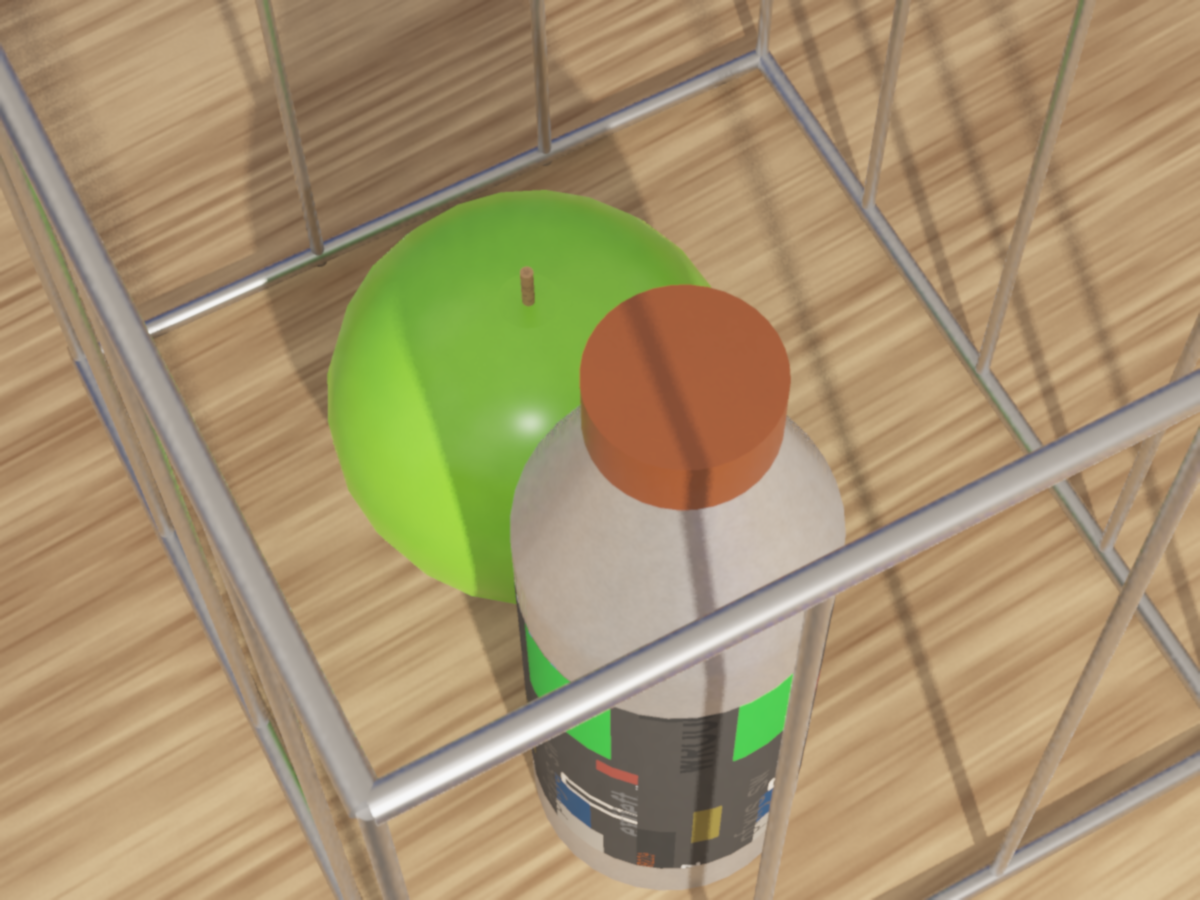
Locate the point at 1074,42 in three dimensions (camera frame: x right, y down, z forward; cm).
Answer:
(8.2, -7.0, 40.6)

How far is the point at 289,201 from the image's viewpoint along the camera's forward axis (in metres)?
0.540

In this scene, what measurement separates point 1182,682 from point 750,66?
6.92 inches

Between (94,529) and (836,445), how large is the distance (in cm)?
16.1

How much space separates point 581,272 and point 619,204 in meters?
0.099

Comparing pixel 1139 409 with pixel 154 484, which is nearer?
pixel 1139 409

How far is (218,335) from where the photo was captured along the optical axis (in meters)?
0.524

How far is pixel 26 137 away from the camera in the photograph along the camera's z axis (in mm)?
294

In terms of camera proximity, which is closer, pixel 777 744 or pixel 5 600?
pixel 777 744

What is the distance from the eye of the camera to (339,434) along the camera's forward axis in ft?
1.504

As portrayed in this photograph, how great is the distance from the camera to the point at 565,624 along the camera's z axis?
1.199 ft

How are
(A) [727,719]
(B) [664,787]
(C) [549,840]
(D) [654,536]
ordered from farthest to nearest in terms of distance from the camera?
(C) [549,840]
(B) [664,787]
(A) [727,719]
(D) [654,536]

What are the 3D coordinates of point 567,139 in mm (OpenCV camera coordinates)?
(-7, -72, 541)

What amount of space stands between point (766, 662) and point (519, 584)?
0.137ft

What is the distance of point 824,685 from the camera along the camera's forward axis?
485mm

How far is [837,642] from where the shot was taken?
0.490 m

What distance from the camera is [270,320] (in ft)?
1.725
